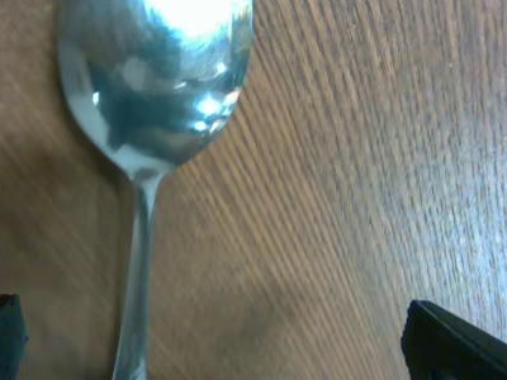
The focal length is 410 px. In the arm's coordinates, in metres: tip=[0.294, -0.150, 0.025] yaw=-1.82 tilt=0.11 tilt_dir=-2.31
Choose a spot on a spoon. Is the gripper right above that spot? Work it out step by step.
Spoon: at (156, 12)
Where the gripper would land: (200, 229)
Gap right in the image ~ -0.010 m
Gap up in the image ~ 0.064 m
Image right, in the arm's axes = (cos(yaw), sin(yaw)) = (cos(-1.82), sin(-1.82)) = (-0.247, -0.969)
Image up, in the arm's axes = (-sin(yaw), cos(yaw)) = (0.969, -0.247)
Move = gap right * image right + gap up * image up = -0.010 * (-0.247, -0.969) + 0.064 * (0.969, -0.247) = (0.064, -0.006) m
Goal = tip + move = (0.294, -0.150) + (0.064, -0.006) = (0.358, -0.156) m
Length of the move = sqrt(0.064**2 + (-0.006)**2) = 0.064 m
Lined up (within 0.02 m)? 0.064 >= 0.02, so no
